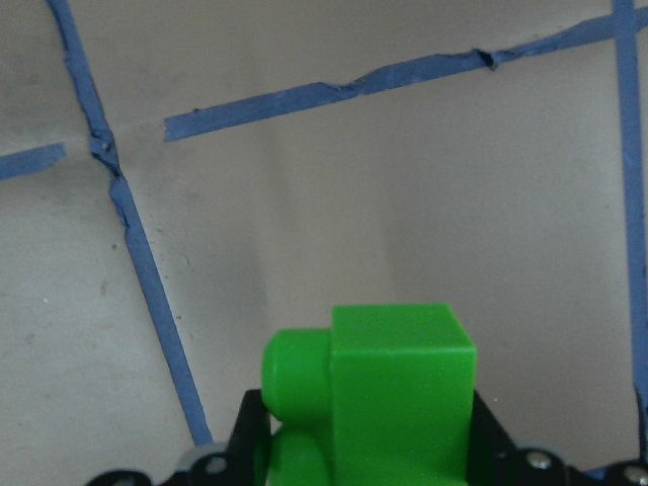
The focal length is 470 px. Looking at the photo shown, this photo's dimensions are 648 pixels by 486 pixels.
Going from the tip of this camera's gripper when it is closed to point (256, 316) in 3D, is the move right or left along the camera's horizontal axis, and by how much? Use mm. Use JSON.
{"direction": "left", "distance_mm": 47}

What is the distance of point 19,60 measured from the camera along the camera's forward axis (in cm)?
20.1

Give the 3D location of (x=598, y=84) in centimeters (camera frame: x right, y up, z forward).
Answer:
(12.6, 7.4, 21.7)

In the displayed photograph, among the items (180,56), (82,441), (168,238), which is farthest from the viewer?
(82,441)

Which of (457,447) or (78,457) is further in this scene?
(78,457)

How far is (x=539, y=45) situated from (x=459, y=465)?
18.2 cm

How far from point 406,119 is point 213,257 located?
112mm

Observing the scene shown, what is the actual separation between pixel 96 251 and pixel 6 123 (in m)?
0.07

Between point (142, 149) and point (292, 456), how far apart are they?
149 millimetres

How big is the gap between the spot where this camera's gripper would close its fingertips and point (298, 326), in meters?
0.09

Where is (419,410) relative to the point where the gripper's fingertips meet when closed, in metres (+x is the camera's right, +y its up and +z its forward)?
(0.013, 0.013, -0.036)

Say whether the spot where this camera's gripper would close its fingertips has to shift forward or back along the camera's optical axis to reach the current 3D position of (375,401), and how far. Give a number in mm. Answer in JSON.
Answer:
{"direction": "back", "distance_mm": 36}

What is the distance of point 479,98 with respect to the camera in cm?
21.6

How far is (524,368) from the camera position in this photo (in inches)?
9.93

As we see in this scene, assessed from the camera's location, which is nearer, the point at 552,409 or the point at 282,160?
the point at 282,160

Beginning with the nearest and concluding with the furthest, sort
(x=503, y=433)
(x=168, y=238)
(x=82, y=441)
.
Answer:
(x=503, y=433)
(x=168, y=238)
(x=82, y=441)

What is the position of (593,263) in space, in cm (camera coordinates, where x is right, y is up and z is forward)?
(13.6, -1.1, 23.9)

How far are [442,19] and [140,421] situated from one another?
247 mm

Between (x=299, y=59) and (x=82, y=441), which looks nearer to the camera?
(x=299, y=59)

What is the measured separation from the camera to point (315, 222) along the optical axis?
22.6 centimetres

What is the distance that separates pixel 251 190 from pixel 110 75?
7.8 centimetres

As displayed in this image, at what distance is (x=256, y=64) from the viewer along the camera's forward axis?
207 mm

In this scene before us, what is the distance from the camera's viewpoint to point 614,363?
0.25m

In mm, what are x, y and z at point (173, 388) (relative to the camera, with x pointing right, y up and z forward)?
(-79, -75, 244)

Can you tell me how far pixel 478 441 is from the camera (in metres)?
0.13

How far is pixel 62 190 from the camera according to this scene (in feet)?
0.71

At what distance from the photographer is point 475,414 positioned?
0.13m
